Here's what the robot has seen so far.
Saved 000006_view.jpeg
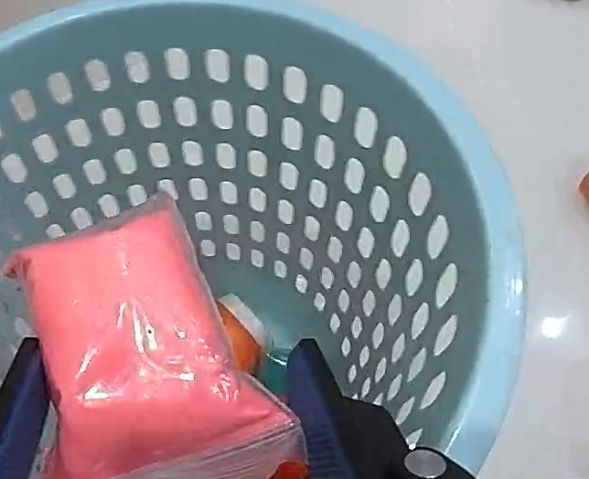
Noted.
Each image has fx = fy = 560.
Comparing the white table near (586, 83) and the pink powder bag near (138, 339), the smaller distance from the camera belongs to the pink powder bag.
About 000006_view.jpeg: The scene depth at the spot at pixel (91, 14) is 241 millimetres.
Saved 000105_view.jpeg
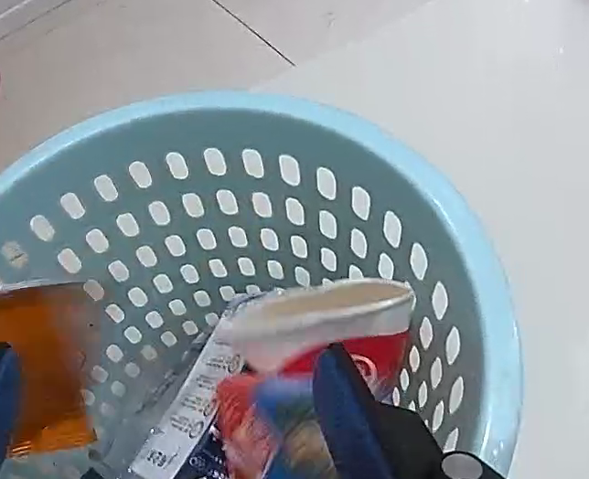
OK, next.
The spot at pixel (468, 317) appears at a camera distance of 198 millimetres.
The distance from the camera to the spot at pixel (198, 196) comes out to 305 millimetres.
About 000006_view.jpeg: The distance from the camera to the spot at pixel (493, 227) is 176 millimetres.
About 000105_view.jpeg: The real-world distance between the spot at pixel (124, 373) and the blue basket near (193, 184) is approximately 150 millimetres.
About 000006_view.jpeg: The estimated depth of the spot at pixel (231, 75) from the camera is 267 millimetres.
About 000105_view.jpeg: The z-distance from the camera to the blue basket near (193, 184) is 298 millimetres.
